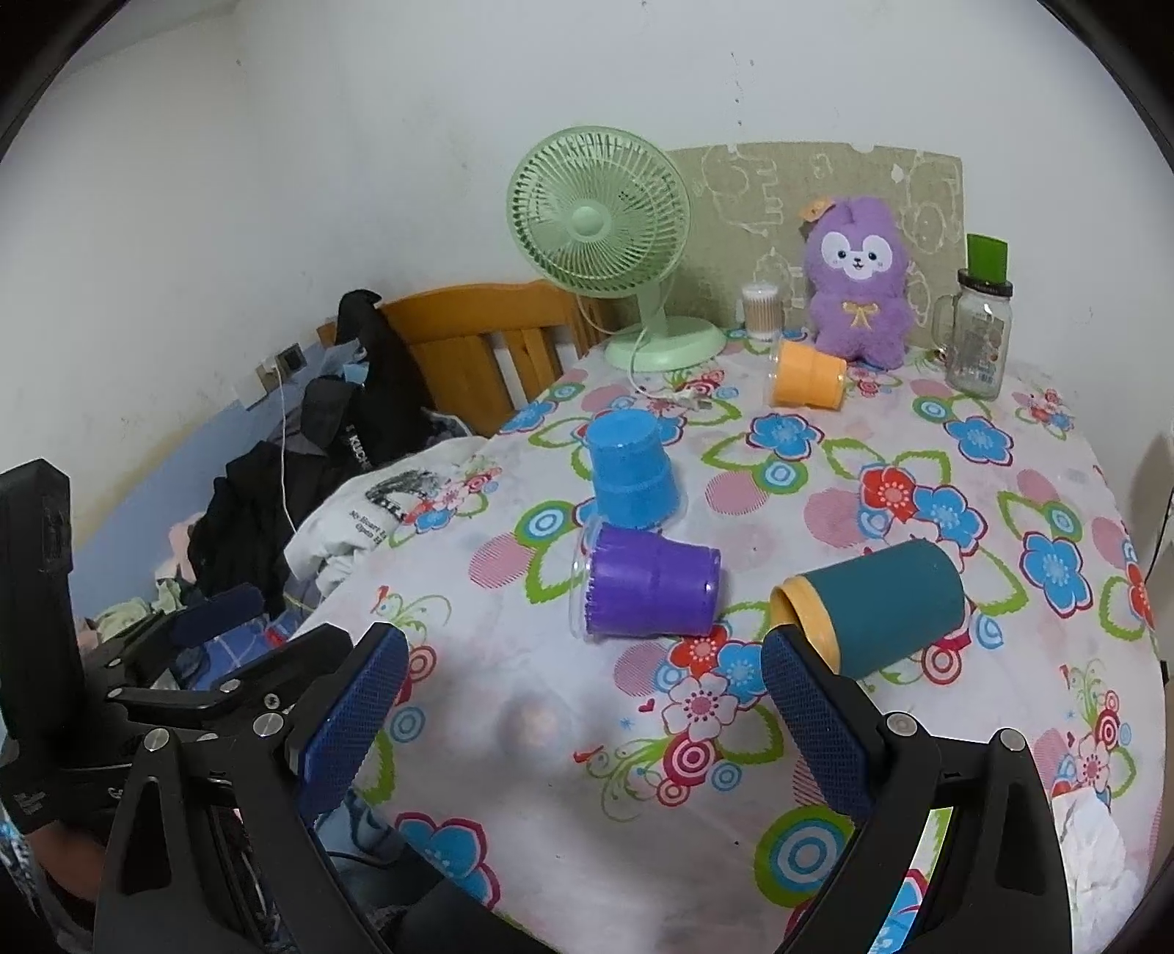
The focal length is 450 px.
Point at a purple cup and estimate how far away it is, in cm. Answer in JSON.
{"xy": [650, 584], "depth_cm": 23.9}
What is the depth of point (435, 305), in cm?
86.5
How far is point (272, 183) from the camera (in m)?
0.837
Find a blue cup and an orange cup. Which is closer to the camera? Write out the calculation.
Blue cup: pixel (632, 470), depth: about 31.8 cm
Orange cup: pixel (808, 376), depth: about 39.1 cm
Comparison: 31.8 < 39.1
Closer: blue cup
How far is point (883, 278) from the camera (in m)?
0.397
